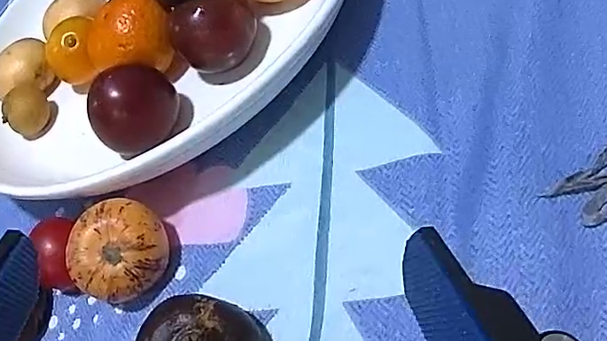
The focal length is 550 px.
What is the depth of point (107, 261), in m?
0.192
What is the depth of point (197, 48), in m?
0.237
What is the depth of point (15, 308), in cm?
9.7
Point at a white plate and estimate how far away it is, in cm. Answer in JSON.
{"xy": [65, 165], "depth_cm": 26.8}
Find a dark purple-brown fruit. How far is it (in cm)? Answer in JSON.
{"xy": [133, 104], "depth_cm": 22.4}
